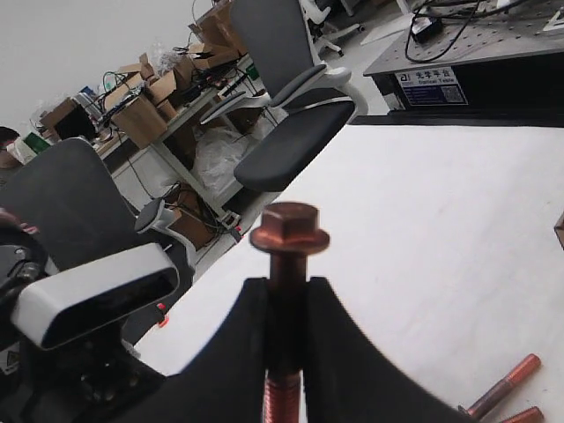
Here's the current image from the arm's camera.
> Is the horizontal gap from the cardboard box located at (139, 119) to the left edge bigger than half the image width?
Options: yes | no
no
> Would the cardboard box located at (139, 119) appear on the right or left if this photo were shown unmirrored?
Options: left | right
left
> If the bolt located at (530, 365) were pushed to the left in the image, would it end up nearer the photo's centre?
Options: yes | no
yes
